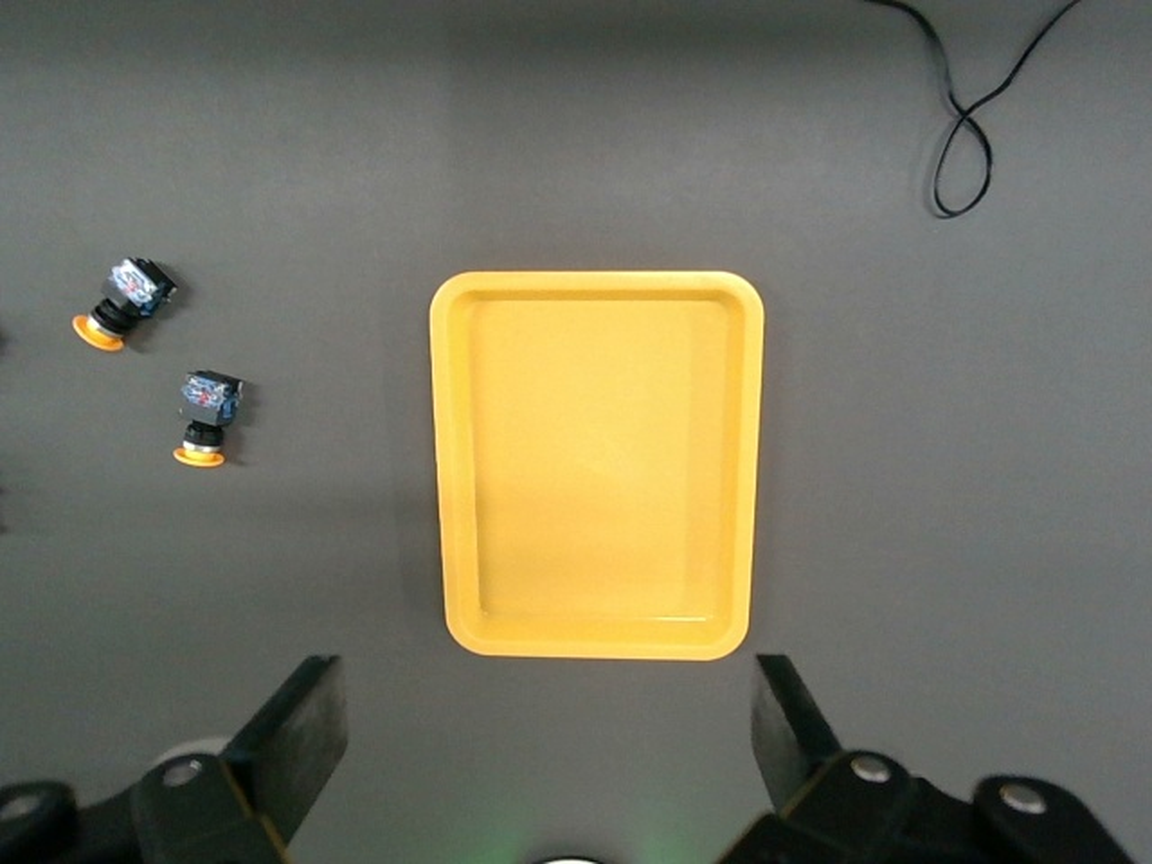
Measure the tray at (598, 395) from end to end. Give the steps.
True size ≈ 33.3 cm
Endpoints: (596, 272), (596, 656)
Size in the image = 656 − 272 = 384 px
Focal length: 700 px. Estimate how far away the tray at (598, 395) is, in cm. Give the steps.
Depth = focal length × true size / size in the image = 700 × 33.3 / 384 = 60.7 cm
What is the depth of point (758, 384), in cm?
56.3
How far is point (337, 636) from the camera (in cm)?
66.0
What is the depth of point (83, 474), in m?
0.639
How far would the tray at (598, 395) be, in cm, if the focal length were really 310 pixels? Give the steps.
Depth = focal length × true size / size in the image = 310 × 33.3 / 384 = 26.9 cm
